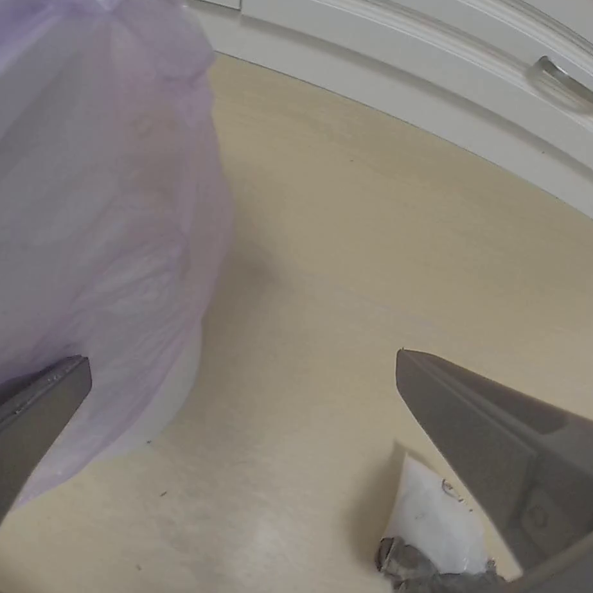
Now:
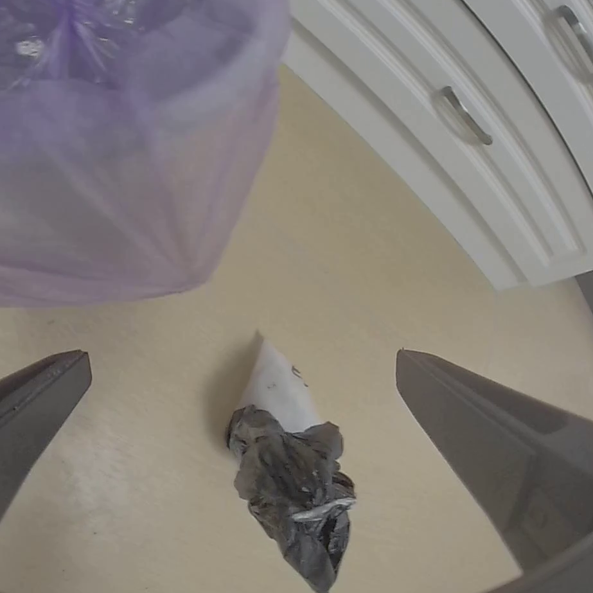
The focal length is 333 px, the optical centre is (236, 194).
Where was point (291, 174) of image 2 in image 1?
[392, 233]
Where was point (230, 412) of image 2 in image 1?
[377, 541]
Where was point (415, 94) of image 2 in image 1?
[507, 79]
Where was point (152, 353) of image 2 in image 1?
[280, 500]
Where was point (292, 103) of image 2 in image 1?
[365, 140]
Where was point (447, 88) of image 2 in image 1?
[543, 60]
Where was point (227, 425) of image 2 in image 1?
[376, 553]
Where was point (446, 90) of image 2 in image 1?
[542, 62]
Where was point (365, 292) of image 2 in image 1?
[514, 343]
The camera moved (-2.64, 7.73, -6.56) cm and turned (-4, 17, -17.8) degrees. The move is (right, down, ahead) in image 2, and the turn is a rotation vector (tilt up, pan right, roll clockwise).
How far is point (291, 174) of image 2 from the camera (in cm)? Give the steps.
Match in image 1: (392, 233)
Lens distortion: too large to triangulate
Depth ≈ 44.2 cm
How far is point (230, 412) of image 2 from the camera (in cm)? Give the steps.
Match in image 1: (377, 541)
Lens distortion: too large to triangulate
Depth ≈ 28.9 cm
